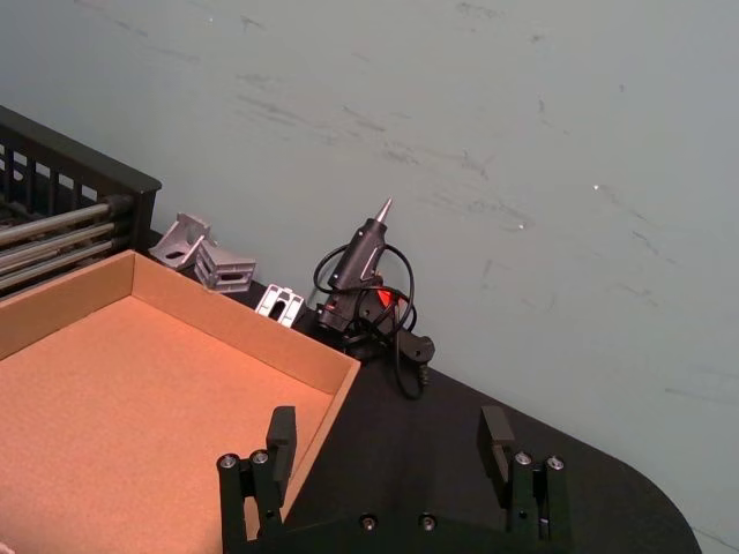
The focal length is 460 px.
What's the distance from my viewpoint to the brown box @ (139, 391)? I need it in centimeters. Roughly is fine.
29
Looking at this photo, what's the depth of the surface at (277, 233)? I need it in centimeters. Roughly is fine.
44
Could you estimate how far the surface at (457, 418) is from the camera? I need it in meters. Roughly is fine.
0.38
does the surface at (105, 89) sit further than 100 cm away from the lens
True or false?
False
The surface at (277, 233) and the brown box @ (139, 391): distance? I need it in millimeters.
199
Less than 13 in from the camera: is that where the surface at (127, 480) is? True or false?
True
